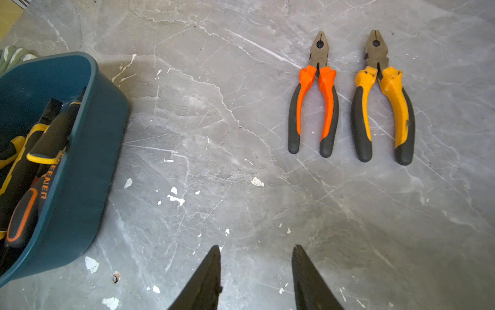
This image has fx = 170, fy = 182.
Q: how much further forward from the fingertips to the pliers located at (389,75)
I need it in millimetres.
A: approximately 152 millimetres
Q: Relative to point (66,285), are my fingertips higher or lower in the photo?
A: higher
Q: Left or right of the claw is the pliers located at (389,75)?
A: right
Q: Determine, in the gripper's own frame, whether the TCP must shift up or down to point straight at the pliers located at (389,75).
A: up
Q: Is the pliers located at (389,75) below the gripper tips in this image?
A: no
